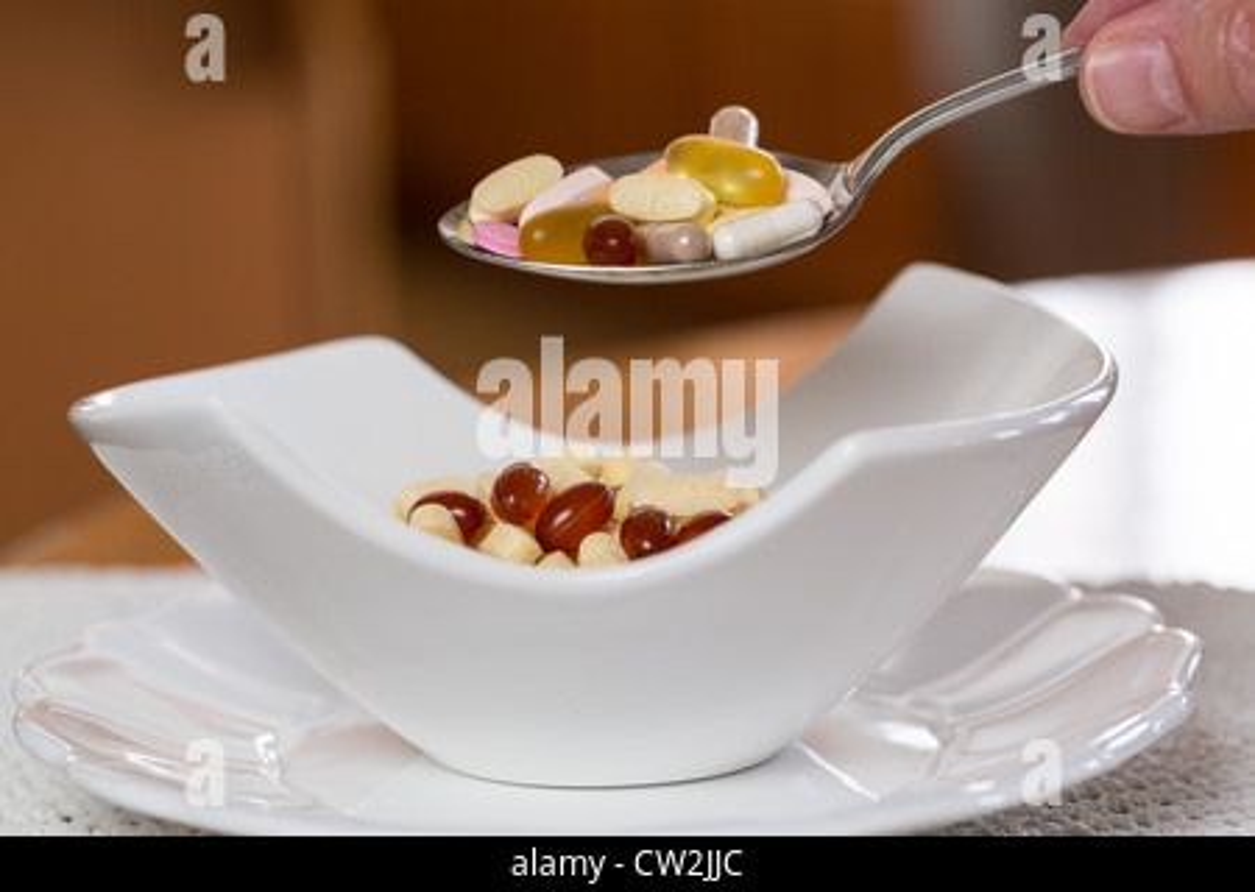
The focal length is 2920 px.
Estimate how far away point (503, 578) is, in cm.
42.2
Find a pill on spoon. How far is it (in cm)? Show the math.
Position in the image: (768, 229)
Edge pixels: (715, 246), (821, 213)
Apparent span = √((821 - 715)² + (246 - 213)²) = 111 px
True span ≈ 1.9 cm
Depth = focal length · true span / apparent span = 2920 · 1.9 / 111 = 50.0 cm
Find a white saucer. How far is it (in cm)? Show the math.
Position in the image: (852, 770)
Edge pixels: (23, 745), (1186, 712)
Apparent span = √((1186 - 23)² + (745 - 712)²) = 1163 px
True span ≈ 18.7 cm
Depth = focal length · true span / apparent span = 2920 · 18.7 / 1163 = 47.0 cm
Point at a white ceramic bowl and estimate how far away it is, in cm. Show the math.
Position in the image: (631, 625)
Edge pixels: (204, 567), (1058, 466)
Apparent span = √((1058 - 204)² + (567 - 466)²) = 860 px
True span ≈ 12.9 cm
Depth = focal length · true span / apparent span = 2920 · 12.9 / 860 = 43.8 cm
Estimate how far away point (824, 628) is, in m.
0.438
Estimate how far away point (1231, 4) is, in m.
0.516
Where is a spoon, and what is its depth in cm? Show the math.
Position in the image: (818, 171)
Edge pixels: (467, 255), (1075, 71)
Apparent span = √((1075 - 467)² + (255 - 71)²) = 635 px
True span ≈ 11.6 cm
Depth = focal length · true span / apparent span = 2920 · 11.6 / 635 = 53.3 cm
